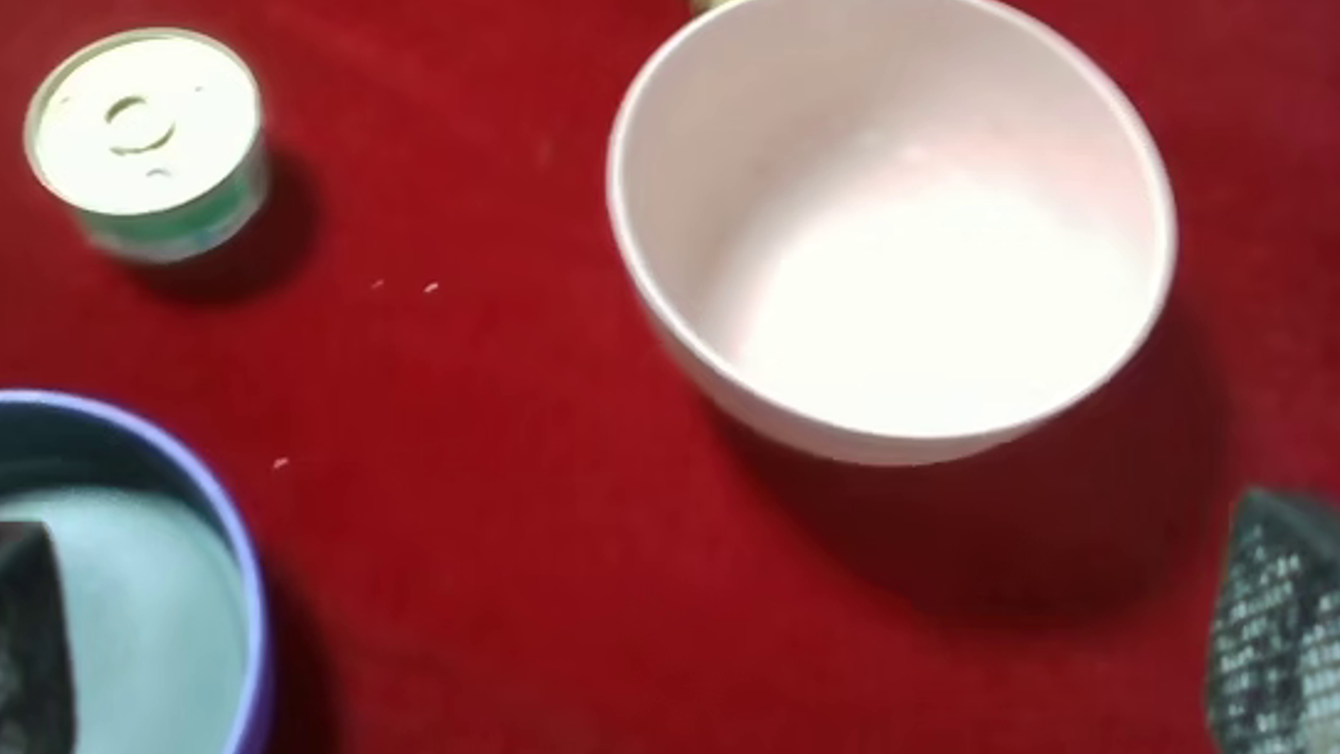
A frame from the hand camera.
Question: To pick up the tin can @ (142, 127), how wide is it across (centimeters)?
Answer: 6.5 cm

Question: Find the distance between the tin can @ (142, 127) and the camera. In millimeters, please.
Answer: 446 mm

